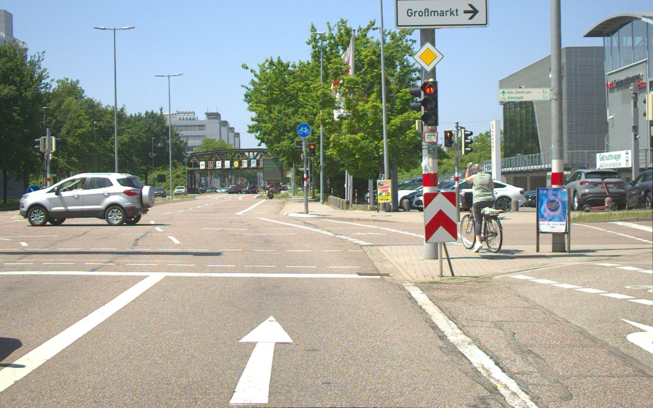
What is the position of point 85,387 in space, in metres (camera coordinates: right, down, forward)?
(-1.71, 1.34, 8.37)

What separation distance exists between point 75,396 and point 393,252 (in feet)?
51.0

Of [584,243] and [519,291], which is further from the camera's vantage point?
[584,243]

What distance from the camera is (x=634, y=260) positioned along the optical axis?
69.7 feet

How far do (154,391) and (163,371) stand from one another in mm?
778

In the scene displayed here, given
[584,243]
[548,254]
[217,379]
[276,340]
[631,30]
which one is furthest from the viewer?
[631,30]

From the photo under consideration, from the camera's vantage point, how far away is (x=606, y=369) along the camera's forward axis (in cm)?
976

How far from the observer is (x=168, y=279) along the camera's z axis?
676 inches

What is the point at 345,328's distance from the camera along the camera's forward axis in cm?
1199

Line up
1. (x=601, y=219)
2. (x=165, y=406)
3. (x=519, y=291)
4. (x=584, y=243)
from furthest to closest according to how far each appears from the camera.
(x=601, y=219)
(x=584, y=243)
(x=519, y=291)
(x=165, y=406)

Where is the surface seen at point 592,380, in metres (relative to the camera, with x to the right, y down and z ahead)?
(2.12, 1.42, 9.20)

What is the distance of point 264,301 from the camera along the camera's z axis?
47.2 ft

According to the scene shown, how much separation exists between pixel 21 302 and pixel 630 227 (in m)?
22.2

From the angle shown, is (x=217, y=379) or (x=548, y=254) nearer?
(x=217, y=379)

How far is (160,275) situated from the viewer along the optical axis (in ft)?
58.0

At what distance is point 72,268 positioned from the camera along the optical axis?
61.1 ft

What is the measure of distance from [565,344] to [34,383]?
16.9 feet

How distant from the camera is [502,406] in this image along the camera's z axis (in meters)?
7.96

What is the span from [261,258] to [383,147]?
26.6m

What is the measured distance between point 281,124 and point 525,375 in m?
69.8

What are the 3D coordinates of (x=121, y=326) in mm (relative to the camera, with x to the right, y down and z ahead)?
(-2067, 1286, 11875)

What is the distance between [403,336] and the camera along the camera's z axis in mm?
11382

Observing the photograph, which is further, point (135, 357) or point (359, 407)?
point (135, 357)
